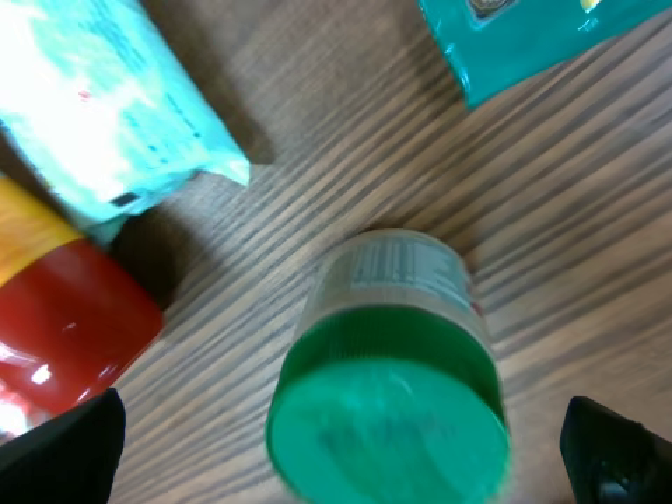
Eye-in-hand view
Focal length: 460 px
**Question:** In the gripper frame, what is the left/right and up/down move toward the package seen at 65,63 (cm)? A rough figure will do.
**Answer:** 9 centimeters to the left / 7 centimeters up

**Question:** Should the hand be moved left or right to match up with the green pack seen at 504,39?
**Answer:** right

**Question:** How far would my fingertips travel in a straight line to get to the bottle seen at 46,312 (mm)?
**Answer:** ~123 millimeters

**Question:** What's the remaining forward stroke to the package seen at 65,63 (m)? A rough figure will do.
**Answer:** ~0.08 meters

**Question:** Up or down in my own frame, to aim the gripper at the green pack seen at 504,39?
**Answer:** up

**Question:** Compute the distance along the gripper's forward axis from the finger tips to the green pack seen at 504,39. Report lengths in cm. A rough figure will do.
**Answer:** ~8 centimeters

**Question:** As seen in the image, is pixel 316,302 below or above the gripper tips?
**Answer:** above

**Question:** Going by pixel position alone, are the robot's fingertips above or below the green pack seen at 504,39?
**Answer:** below

